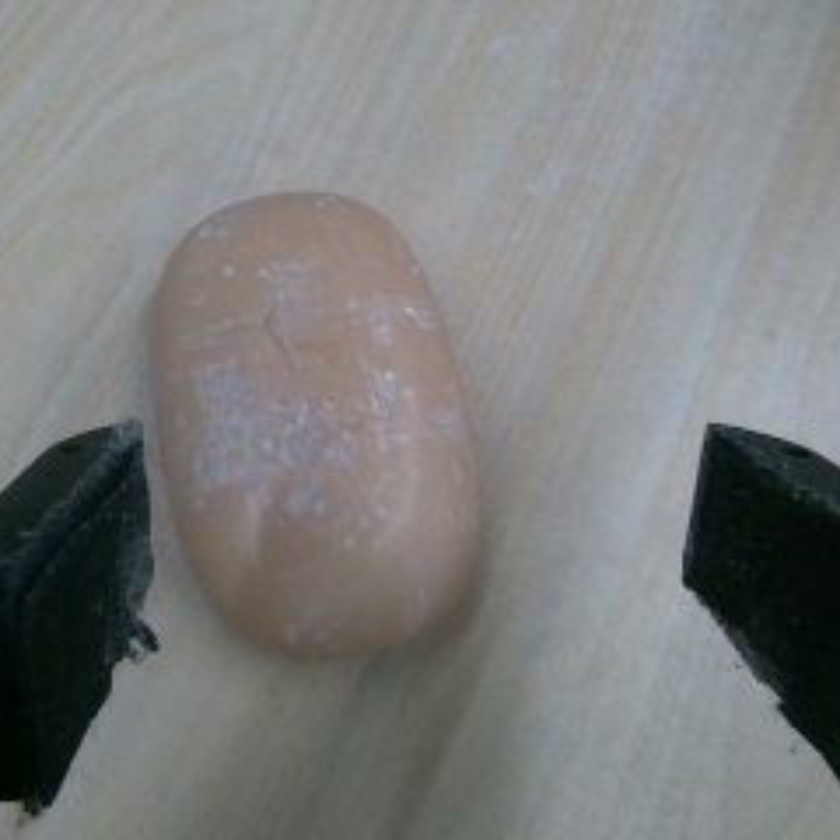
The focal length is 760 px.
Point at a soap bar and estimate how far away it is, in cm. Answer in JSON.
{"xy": [309, 414], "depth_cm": 13.4}
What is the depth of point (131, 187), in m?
0.177
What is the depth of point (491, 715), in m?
0.144
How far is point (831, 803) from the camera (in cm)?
13.8
